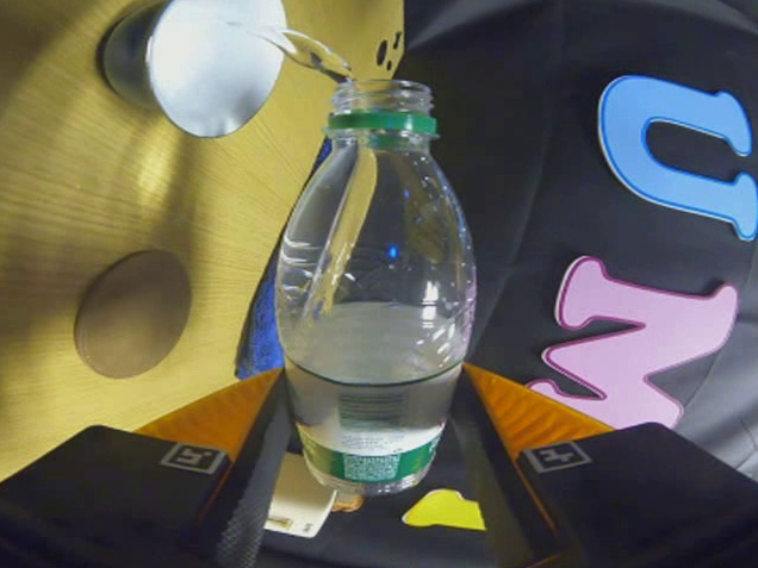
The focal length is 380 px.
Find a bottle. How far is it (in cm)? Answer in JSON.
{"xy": [373, 266], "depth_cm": 9.8}
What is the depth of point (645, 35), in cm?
34.1
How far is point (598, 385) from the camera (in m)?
0.452
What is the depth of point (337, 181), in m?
0.102
